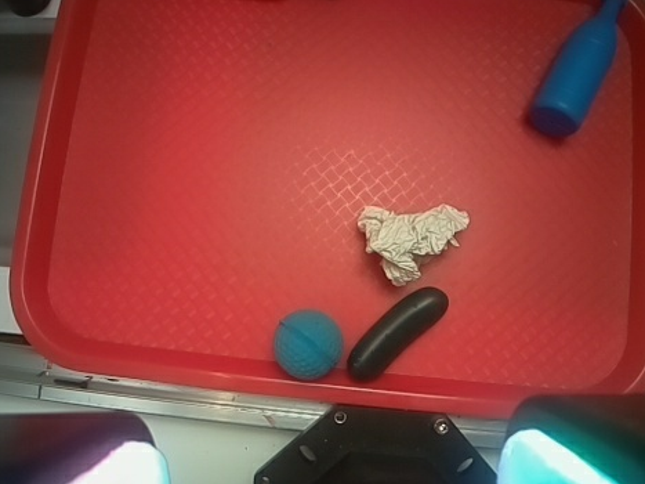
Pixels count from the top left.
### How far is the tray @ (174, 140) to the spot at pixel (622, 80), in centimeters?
31.5 centimeters

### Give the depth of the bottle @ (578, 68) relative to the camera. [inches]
11.6 inches

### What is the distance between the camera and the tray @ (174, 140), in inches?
12.2 inches

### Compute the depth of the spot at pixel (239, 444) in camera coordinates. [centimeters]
28.8 centimeters

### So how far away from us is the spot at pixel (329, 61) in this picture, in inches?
12.5 inches

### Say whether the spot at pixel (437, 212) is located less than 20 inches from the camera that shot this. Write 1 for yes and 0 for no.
1

